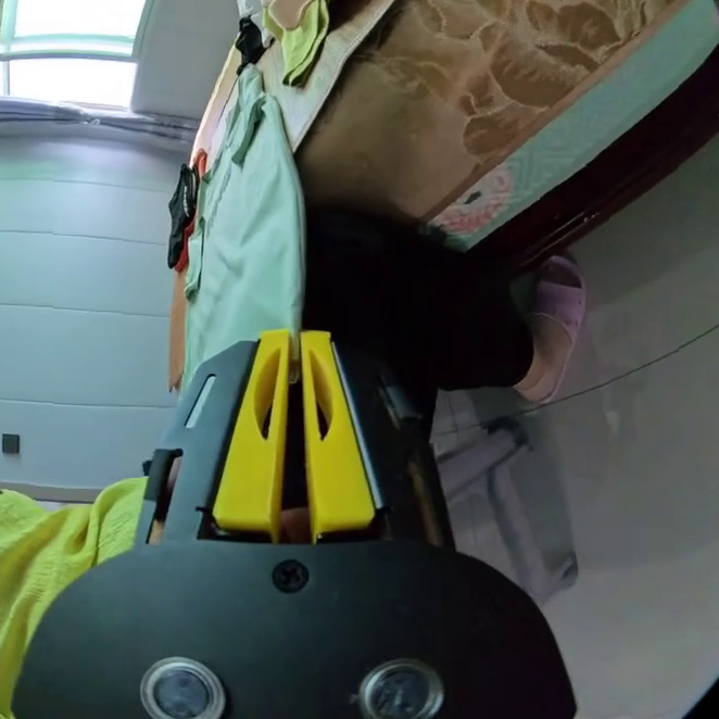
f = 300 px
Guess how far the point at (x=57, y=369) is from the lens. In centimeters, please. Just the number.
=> 109.5
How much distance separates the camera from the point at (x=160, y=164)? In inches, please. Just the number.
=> 71.6
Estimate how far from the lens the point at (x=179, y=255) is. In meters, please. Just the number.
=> 0.941
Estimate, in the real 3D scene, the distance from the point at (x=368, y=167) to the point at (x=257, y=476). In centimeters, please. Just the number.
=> 28.5
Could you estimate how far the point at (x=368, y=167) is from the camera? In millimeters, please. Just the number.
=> 256
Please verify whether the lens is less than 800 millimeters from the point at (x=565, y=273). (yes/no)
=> Yes
